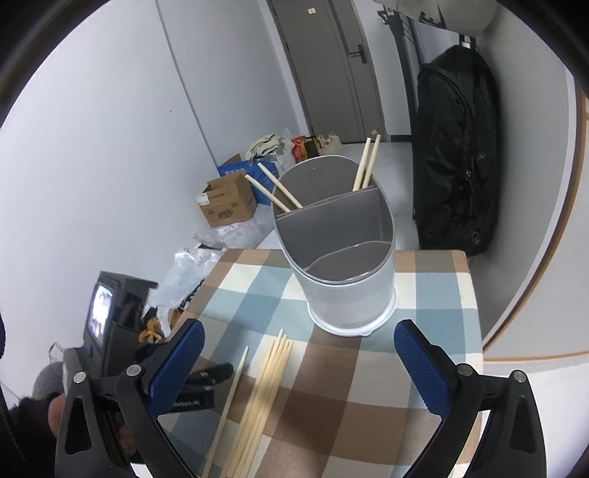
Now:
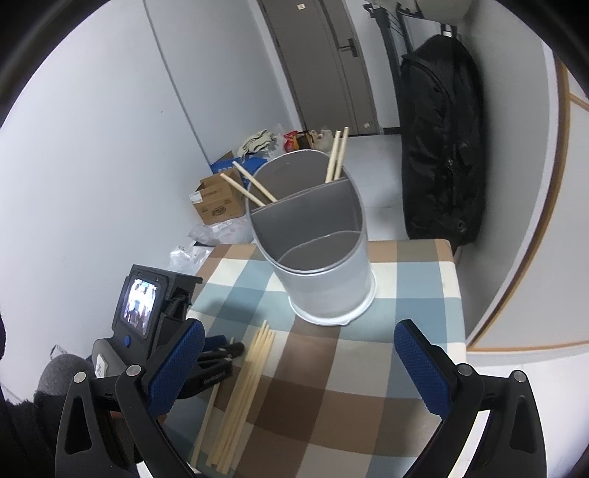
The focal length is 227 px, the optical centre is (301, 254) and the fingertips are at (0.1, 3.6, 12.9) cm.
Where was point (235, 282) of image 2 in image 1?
[248, 289]
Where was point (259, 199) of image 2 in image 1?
[284, 205]
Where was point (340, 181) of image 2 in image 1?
[369, 189]
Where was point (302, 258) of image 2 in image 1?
[329, 268]
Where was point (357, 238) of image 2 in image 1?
[388, 249]
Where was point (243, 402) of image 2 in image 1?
[259, 414]
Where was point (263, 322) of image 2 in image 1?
[280, 331]
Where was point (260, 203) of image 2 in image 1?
[286, 209]
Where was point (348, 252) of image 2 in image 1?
[379, 263]
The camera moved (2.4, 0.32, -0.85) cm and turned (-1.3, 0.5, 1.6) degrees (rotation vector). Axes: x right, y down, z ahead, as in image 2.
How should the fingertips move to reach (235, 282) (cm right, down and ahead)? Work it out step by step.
In image 1: (248, 289)
Lens distortion: too large to triangulate
Estimated depth ≈ 37.0 cm
Right of the camera ≈ -11.1 cm
Down from the camera ≈ 4.8 cm
From the fingertips = (right, down, depth) - fingertips = (-11.1, 4.8, 37.0) - (0.1, 3.6, 12.9) = (-11.2, 1.2, 24.1) cm
Between the fingers? no
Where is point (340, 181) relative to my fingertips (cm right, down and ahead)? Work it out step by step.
In image 1: (369, 189)
Lens distortion: too large to triangulate
Estimated depth ≈ 21.9 cm
Right of the camera ≈ 4.0 cm
Down from the camera ≈ -7.5 cm
From the fingertips = (right, down, depth) - fingertips = (4.0, -7.5, 21.9) - (0.1, 3.6, 12.9) = (3.9, -11.1, 9.0) cm
Between the fingers? no
